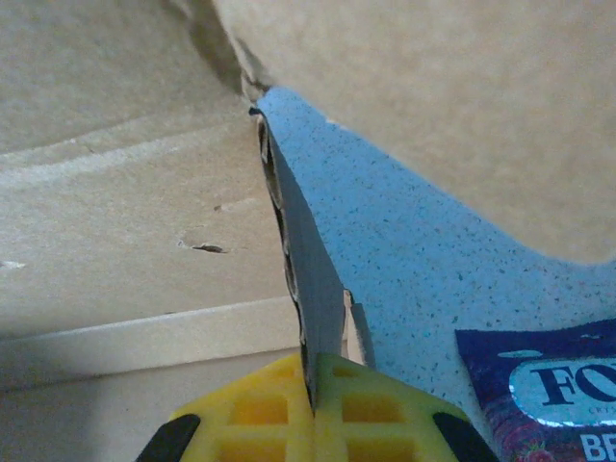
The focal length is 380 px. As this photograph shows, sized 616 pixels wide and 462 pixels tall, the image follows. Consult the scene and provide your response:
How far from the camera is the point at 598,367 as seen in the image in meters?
0.19

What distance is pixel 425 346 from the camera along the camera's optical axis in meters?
0.24

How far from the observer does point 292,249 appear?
0.07 meters

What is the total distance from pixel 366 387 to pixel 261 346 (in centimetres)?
18.3

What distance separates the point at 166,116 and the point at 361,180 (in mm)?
266

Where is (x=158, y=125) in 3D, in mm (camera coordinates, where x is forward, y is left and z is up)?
(75, 30, 22)

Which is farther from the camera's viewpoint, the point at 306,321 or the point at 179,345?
the point at 179,345

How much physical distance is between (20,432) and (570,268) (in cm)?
37.9

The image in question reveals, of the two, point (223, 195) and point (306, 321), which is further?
point (223, 195)

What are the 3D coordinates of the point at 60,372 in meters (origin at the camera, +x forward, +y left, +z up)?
(0.253, 0.170, -0.093)

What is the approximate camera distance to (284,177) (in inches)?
2.82

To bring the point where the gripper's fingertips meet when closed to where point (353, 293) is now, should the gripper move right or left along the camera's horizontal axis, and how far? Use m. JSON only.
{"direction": "right", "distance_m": 0.030}

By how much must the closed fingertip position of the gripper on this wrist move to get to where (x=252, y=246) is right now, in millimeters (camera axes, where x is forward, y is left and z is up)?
(40, 21, 30)

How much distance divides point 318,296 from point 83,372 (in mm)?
243

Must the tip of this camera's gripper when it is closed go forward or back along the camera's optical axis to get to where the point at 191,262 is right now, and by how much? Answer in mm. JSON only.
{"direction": "forward", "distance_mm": 54}

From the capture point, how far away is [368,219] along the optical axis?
11.90 inches

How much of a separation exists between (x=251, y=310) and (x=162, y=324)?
0.06 m

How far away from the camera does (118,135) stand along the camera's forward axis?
78 mm

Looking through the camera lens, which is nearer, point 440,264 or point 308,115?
point 440,264

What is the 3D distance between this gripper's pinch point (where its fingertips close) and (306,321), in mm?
25

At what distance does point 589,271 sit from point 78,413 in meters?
0.35

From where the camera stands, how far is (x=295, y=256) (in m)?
0.07

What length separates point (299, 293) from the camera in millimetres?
73

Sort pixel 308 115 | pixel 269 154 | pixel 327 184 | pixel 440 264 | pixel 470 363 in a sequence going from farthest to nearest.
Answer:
pixel 308 115 → pixel 327 184 → pixel 440 264 → pixel 470 363 → pixel 269 154

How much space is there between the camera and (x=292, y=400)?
0.226 feet

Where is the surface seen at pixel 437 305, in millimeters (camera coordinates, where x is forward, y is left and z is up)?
(252, -86, -47)

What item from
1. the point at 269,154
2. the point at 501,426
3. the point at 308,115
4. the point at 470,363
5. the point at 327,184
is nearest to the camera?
the point at 269,154
